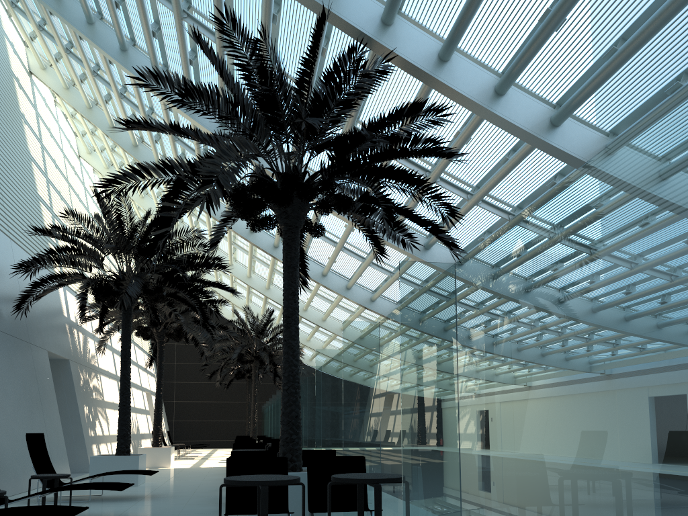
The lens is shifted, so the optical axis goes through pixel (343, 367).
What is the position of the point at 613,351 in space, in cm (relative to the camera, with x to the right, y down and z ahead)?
(135, -8, 295)

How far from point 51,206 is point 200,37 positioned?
1305cm

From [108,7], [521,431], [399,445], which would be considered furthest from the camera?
[108,7]

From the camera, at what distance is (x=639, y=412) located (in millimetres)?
2744

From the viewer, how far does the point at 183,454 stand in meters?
26.3

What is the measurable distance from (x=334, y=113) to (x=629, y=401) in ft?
19.4

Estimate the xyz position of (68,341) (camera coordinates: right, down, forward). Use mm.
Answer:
(-8031, -740, 17099)

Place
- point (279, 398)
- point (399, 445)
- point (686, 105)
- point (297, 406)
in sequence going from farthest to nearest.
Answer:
point (279, 398) > point (297, 406) > point (399, 445) > point (686, 105)

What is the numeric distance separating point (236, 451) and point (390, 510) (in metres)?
2.91

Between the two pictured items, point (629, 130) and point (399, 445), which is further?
point (399, 445)

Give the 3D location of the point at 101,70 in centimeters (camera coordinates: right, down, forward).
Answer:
(-698, -855, 1687)

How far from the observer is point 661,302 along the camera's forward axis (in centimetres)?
261

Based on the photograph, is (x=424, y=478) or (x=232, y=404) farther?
(x=232, y=404)

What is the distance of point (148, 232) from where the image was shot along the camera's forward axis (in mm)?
13395

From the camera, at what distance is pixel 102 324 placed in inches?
584

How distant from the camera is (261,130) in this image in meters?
7.68

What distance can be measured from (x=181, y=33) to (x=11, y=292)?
6.65m

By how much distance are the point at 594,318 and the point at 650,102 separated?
673 cm

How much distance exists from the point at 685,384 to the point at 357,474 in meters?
3.56

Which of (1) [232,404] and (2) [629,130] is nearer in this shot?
(2) [629,130]

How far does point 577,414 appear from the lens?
325 centimetres

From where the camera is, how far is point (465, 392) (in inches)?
191

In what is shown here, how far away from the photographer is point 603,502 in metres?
3.01
